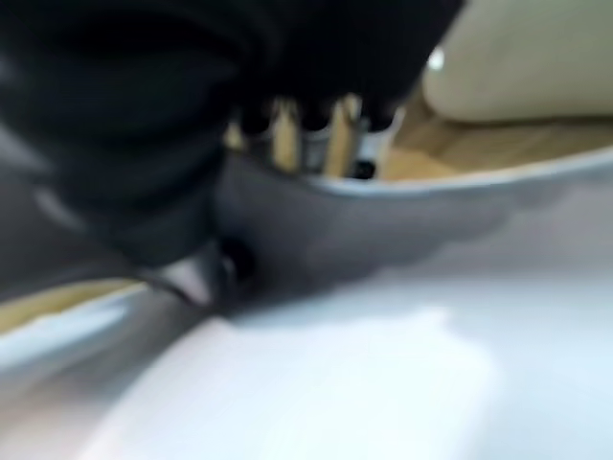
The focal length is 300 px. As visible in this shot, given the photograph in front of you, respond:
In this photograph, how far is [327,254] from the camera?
0.371ft

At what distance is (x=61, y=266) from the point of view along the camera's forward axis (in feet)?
0.24

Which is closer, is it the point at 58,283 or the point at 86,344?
the point at 58,283

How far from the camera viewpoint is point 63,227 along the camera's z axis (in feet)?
0.22

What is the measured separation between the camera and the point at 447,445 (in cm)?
8.0

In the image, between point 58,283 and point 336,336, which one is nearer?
point 58,283

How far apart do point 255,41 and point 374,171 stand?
0.09 m

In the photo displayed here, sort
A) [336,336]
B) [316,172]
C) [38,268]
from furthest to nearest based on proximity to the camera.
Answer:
[316,172] > [336,336] > [38,268]

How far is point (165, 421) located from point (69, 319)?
0.195 feet

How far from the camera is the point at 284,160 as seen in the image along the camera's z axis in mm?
161

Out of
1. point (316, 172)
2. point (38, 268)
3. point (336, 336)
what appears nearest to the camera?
point (38, 268)

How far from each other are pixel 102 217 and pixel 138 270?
23 millimetres

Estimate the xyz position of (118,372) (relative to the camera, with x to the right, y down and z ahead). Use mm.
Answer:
(-61, 45, 108)

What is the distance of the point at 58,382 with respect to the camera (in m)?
0.11

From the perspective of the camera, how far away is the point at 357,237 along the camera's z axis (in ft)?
0.35

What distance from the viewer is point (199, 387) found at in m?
0.10

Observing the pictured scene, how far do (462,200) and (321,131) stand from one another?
5.3cm

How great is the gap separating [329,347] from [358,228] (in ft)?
0.14

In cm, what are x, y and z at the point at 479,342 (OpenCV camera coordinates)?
(5.4, 2.8, 8.7)

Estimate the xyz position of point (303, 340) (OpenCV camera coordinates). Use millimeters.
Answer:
(4, 32, 100)

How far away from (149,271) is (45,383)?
0.07m

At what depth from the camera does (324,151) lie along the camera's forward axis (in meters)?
0.12

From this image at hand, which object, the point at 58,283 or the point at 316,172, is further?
the point at 316,172
